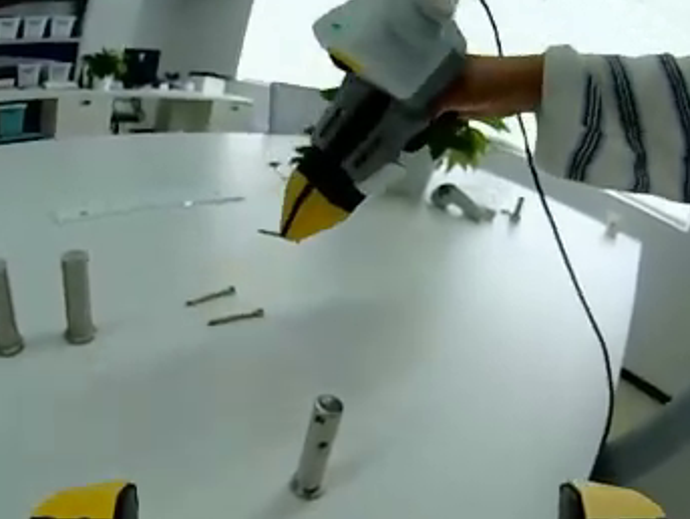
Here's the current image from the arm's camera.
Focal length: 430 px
Along the camera's viewing axis, the spot at pixel (x=141, y=222) is 49 centimeters out.
Depth comparison of the lone metal pin at (x=316, y=447) and the spot at pixel (x=634, y=111): the farther is the spot at pixel (x=634, y=111).
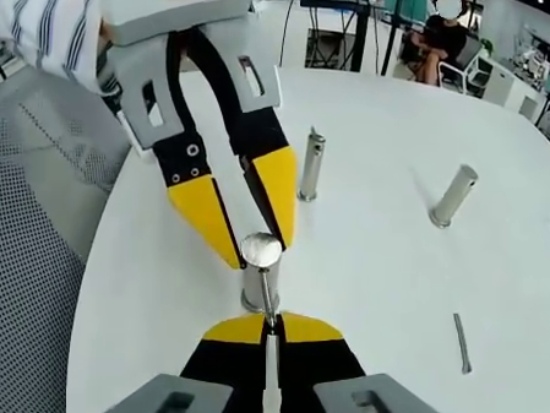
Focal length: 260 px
Along the camera's viewing axis, the spot at pixel (x=131, y=308) is 15 centimeters out.
Depth comparison of the spot at pixel (x=276, y=83) and the spot at pixel (x=321, y=60): the farther is the spot at pixel (x=321, y=60).
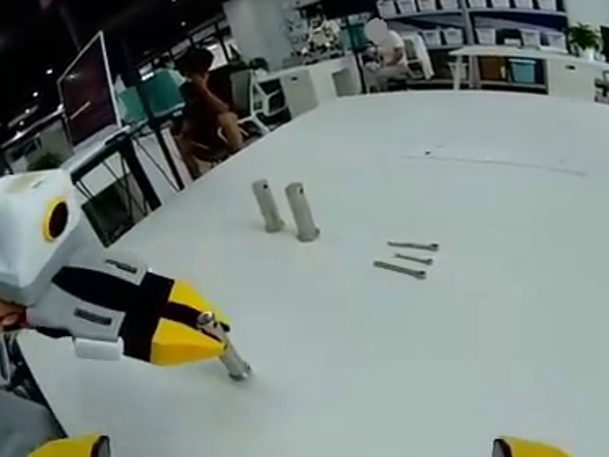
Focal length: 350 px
Along the camera's viewing axis, the spot at pixel (x=541, y=412) is 15 centimeters out.
Depth comparison of the spot at pixel (x=191, y=382) and the seated person at (x=204, y=105): the farther is the seated person at (x=204, y=105).
